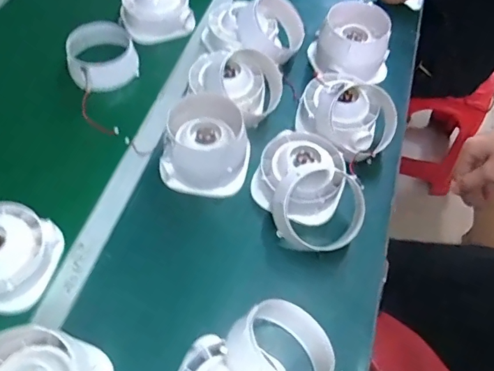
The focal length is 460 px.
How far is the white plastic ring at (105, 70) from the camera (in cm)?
83.0
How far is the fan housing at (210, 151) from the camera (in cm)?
70.8
